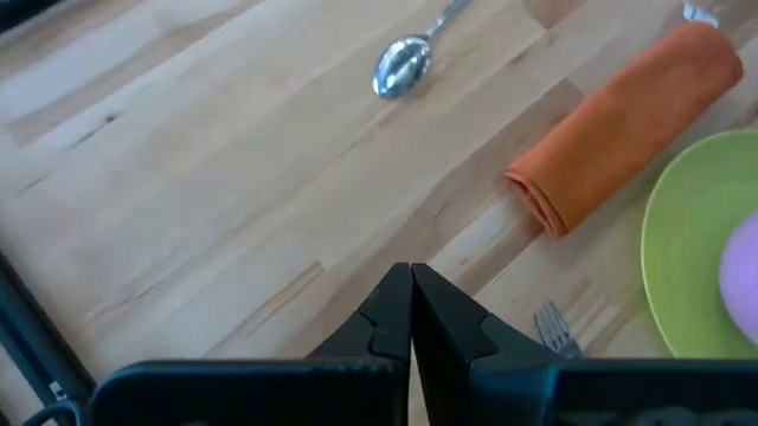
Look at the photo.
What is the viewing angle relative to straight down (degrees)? 12 deg
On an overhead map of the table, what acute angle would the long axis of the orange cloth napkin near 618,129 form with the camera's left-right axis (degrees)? 39 deg
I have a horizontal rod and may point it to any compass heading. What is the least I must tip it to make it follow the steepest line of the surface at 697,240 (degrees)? 1 deg
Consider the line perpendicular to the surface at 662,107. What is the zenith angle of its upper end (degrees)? 1 deg
